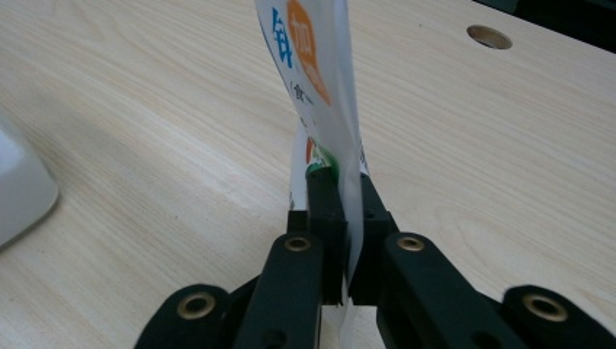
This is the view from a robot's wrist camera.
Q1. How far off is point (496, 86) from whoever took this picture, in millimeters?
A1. 282 mm

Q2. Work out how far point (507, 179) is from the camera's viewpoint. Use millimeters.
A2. 213 mm

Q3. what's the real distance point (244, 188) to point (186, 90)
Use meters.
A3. 0.094 m

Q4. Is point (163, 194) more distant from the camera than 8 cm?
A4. yes

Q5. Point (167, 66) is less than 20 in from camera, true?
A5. yes

